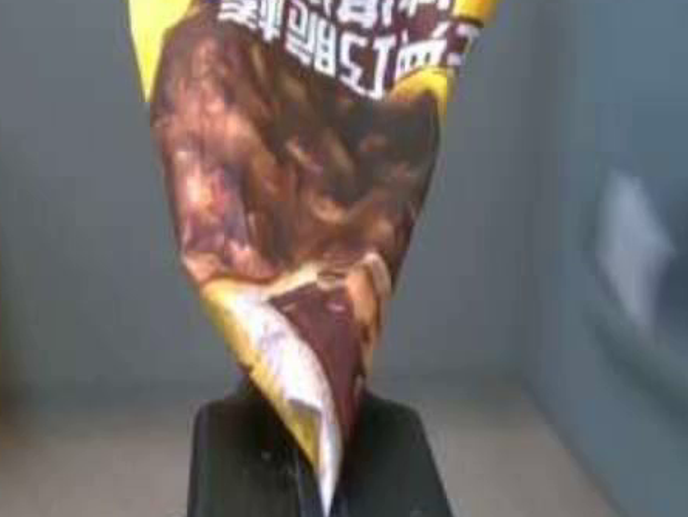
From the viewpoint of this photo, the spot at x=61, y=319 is 125.6 cm away.
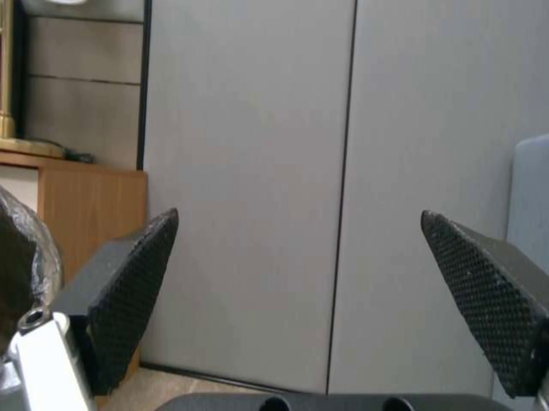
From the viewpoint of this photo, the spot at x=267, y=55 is 68.6 cm away.
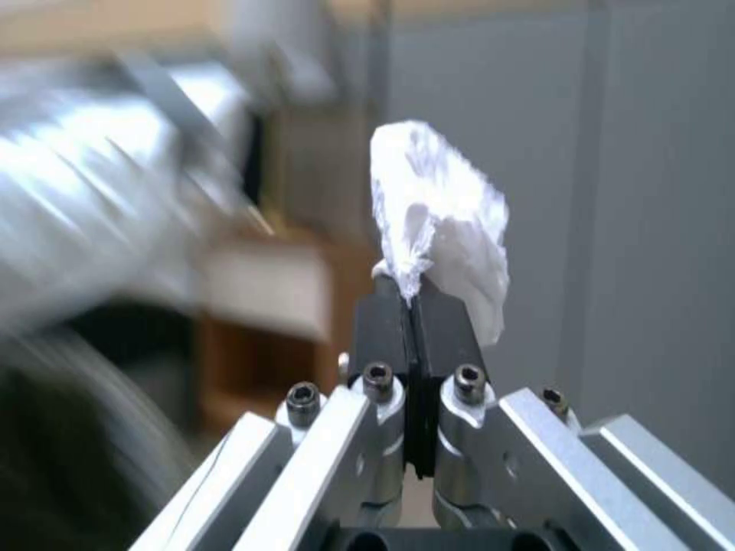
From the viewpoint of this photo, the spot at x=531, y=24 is 89.4 cm away.
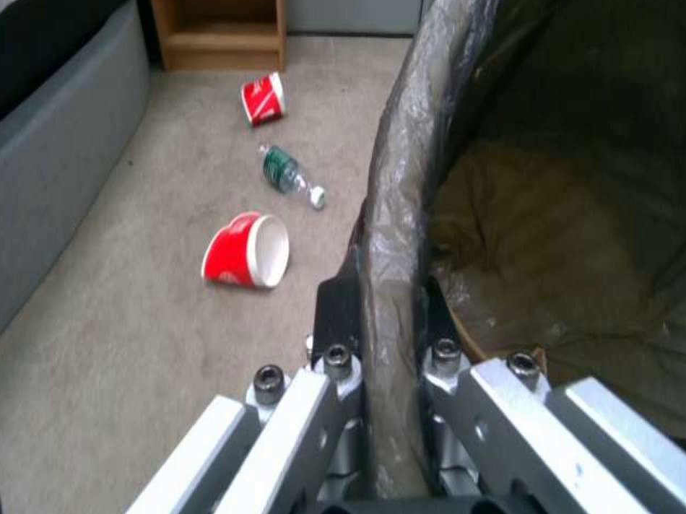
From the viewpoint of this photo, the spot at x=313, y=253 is 68.7 cm away.
